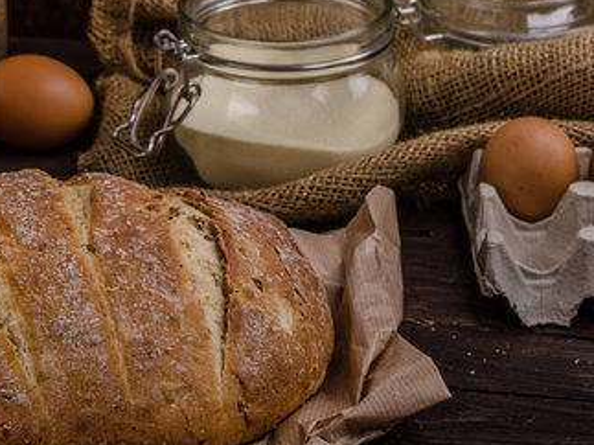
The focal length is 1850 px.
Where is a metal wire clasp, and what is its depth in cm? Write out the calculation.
Position in the image: (173, 92)
Edge pixels: (137, 157), (184, 43)
Size in pixels = √((184 - 137)² + (157 - 43)²) = 123 px
Physical size ≈ 5.9 cm
Depth = focal length · physical size / size in pixels = 1850 · 5.9 / 123 = 88.7 cm
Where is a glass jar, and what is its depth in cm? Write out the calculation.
Position in the image: (276, 74)
Edge pixels: (114, 133), (390, 30)
Size in pixels = √((390 - 114)² + (133 - 30)²) = 295 px
Physical size ≈ 13.8 cm
Depth = focal length · physical size / size in pixels = 1850 · 13.8 / 295 = 86.5 cm
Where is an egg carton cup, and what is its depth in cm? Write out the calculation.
Position in the image: (532, 249)
Edge pixels: (469, 164), (578, 308)
Size in pixels = √((578 - 469)² + (308 - 164)²) = 181 px
Physical size ≈ 7.8 cm
Depth = focal length · physical size / size in pixels = 1850 · 7.8 / 181 = 79.7 cm
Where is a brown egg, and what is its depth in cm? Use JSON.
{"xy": [34, 102], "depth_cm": 92.6}
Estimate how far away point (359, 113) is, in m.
0.87
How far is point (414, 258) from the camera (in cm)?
84.2
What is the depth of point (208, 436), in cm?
69.0
